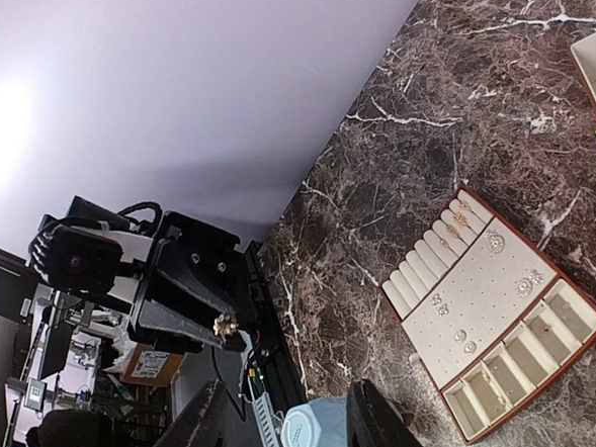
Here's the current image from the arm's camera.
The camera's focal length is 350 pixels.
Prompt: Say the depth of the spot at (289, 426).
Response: The depth is 0.297 meters.

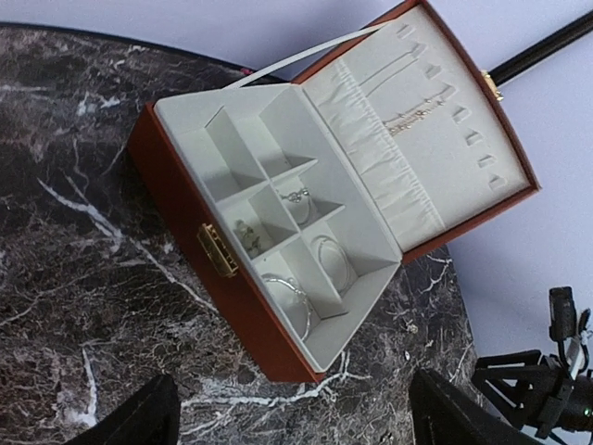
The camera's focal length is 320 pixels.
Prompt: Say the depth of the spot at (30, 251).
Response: The depth is 0.162 meters.

